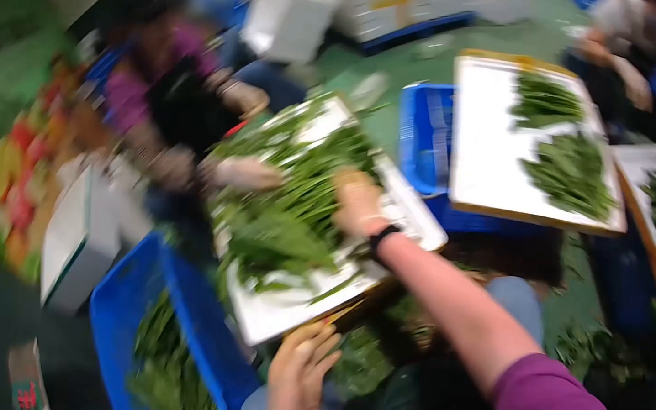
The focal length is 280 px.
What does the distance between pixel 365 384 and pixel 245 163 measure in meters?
0.685

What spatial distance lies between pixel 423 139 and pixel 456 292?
0.490 m

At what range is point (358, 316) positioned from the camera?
0.854m

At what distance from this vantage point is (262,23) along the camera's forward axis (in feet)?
4.920

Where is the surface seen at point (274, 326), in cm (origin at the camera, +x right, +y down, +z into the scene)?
(-10.8, 23.9, 51.6)

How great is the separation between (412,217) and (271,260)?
30.7cm

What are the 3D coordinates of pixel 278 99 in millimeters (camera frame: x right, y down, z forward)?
(-252, -529, 1324)

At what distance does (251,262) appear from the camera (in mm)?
597

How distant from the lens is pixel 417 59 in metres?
1.384

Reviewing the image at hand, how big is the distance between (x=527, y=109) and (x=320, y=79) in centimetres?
115.0

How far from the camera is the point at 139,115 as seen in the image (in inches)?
23.54

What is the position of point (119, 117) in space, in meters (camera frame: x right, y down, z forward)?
(-0.577, -0.247, 0.588)

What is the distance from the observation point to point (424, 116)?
76.4cm

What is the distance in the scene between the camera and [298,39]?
59.65 inches

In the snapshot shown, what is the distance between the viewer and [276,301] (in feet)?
1.842

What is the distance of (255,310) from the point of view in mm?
546
